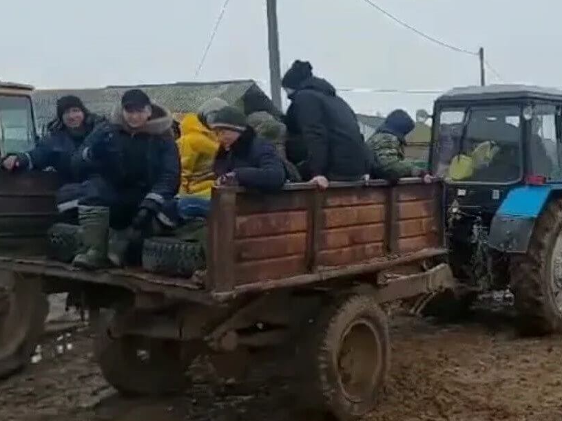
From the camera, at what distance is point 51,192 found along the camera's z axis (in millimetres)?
6897

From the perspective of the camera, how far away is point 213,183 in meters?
6.34

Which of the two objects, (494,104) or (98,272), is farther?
(494,104)

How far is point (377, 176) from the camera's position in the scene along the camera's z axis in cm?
716

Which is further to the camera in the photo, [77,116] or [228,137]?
[77,116]

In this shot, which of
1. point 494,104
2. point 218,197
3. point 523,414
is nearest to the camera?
point 218,197

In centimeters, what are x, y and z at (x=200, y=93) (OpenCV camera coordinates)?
(-238, -349, 3113)

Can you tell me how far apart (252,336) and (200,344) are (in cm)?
37

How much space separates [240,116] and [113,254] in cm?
111

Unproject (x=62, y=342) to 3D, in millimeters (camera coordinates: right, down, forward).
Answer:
(-1878, 1134, 9060)

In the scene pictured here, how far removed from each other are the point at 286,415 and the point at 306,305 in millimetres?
775

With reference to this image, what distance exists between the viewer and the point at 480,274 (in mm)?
9115

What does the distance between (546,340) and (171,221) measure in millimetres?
4093

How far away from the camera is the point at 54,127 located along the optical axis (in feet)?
24.3

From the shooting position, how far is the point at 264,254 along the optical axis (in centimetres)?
569

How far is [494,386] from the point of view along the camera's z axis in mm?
7193

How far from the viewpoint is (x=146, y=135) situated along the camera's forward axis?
6.33 metres

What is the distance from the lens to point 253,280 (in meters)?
5.62

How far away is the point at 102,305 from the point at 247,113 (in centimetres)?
154

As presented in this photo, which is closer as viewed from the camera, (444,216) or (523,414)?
(523,414)

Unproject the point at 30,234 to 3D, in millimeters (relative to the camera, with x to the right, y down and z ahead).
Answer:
(-1612, 158, 6807)

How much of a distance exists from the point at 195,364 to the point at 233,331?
2.22m

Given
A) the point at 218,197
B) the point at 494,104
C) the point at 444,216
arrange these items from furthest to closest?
the point at 494,104 → the point at 444,216 → the point at 218,197
